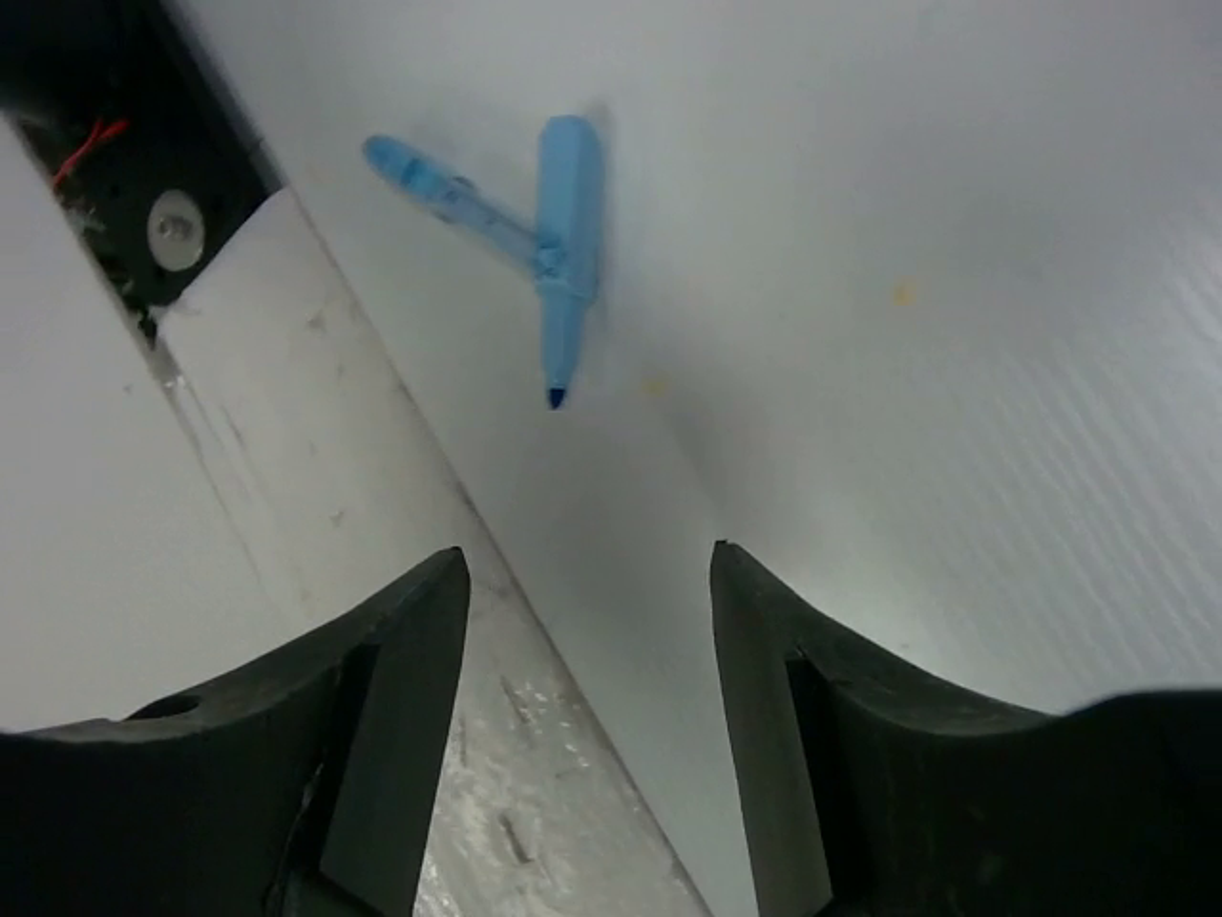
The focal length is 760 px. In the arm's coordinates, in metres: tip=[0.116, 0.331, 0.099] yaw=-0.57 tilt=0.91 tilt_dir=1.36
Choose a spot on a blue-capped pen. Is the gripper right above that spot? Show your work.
Blue-capped pen: at (558, 253)
Where the gripper would land: (702, 520)
Error right in the image: about -0.038 m
Error up in the image: about 0.076 m
Image right, in the arm's axes = (cos(yaw), sin(yaw)) = (cos(-0.57), sin(-0.57)) = (0.842, -0.540)
Image up, in the arm's axes = (-sin(yaw), cos(yaw)) = (0.540, 0.842)
Move = error right * image right + error up * image up = -0.038 * (0.842, -0.540) + 0.076 * (0.540, 0.842) = (0.009, 0.085) m
Goal = tip + move = (0.116, 0.331) + (0.009, 0.085) = (0.125, 0.416) m
Length of the move = sqrt(0.009^2 + 0.085^2) = 0.085 m
Lined up (within 0.02 m)? 0.085 >= 0.02, so no
